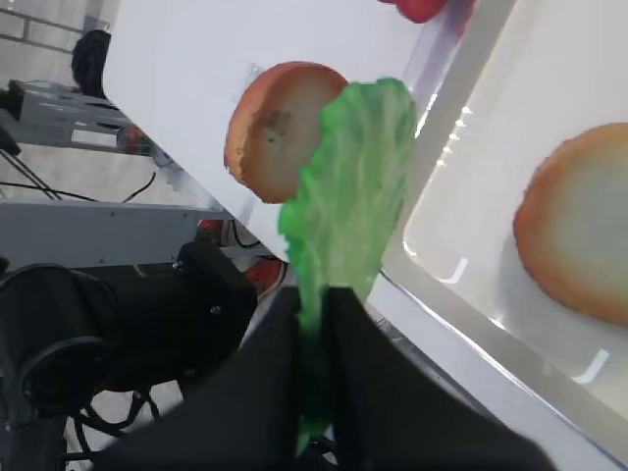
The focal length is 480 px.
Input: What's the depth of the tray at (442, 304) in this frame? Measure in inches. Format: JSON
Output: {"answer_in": 11.0}
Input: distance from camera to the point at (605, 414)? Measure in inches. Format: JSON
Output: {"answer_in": 9.2}
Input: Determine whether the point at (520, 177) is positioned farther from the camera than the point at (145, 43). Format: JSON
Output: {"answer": false}
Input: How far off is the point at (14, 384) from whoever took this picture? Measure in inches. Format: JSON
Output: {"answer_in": 13.2}
